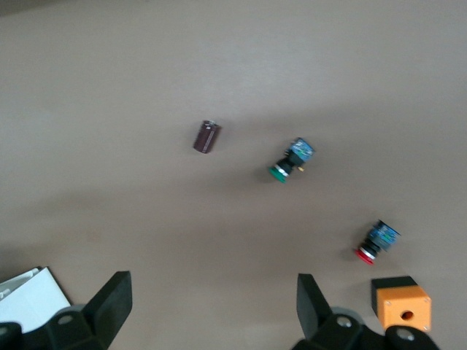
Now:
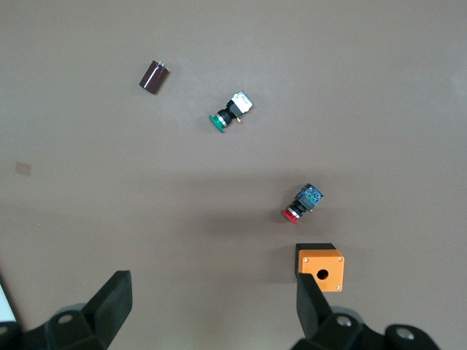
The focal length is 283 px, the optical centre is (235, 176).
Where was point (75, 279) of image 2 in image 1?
[156, 329]
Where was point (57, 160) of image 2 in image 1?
[123, 226]
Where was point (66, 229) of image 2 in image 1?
[141, 287]
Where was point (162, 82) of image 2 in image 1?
[214, 138]
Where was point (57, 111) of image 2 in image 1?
[116, 181]
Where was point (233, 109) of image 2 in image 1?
[293, 158]
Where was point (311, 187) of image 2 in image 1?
[384, 225]
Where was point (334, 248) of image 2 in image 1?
[415, 283]
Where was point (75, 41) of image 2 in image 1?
[122, 112]
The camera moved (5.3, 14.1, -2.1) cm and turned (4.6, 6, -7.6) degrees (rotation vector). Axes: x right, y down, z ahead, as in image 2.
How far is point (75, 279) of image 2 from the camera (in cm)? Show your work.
In image 1: (156, 329)
Lens distortion: small
Without the rotation = (156, 329) rotated by (-4.6, -6, 7.6) degrees = (95, 352)
Shift in y = 352 − 279 = 73 px
Pixels from centre = 352 − 176 = 176 px
Depth = (focal length × move down − pixels from centre × move ahead) / shift = (283 × 14.1 − 176 × (-2.1)) / 73 = (3990.3 − (-369.6)) / 73 = 4359.9 / 73 = 59.7 cm
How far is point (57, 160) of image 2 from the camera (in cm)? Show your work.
In image 1: (123, 226)
Lens distortion: small
Without the rotation = (123, 226) rotated by (-4.6, -6, 7.6) degrees = (77, 234)
Shift in y = 234 − 160 = 74 px
Pixels from centre = 234 − 176 = 58 px
Depth = (focal length × move down − pixels from centre × move ahead) / shift = (283 × 14.1 − 58 × (-2.1)) / 74 = (3990.3 − (-121.8)) / 74 = 4112.1 / 74 = 55.6 cm
